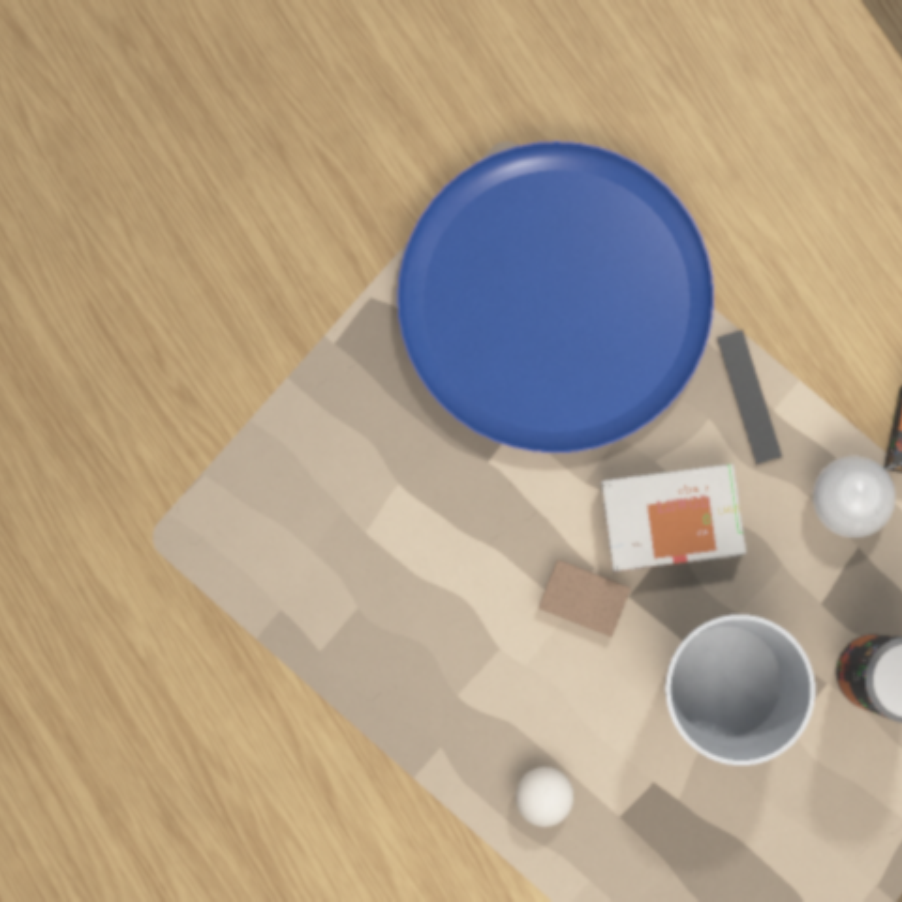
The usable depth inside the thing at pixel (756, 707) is 11 centimetres.
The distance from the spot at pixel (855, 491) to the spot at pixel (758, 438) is 9 centimetres.
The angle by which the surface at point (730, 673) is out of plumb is 90°.
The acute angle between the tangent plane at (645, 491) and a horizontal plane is 0°.
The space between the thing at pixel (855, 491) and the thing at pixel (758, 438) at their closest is 3 centimetres.
